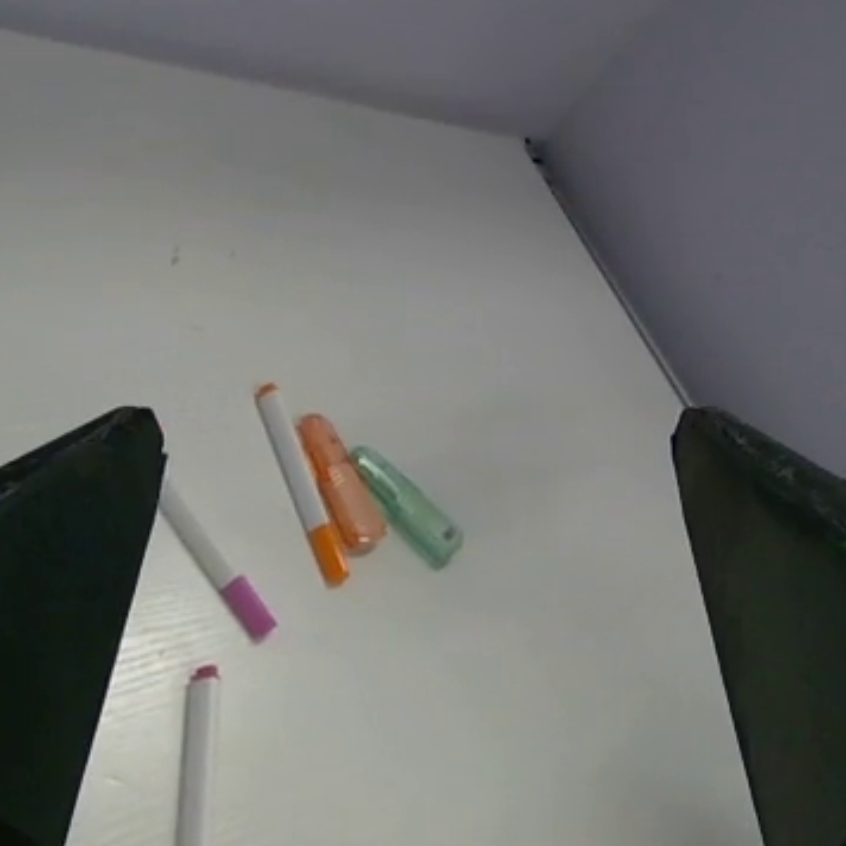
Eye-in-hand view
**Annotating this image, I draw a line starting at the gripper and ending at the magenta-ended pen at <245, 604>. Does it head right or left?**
Left

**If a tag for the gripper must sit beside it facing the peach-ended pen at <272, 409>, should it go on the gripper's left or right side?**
Left

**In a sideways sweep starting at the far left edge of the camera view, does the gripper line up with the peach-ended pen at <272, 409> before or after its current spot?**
Before

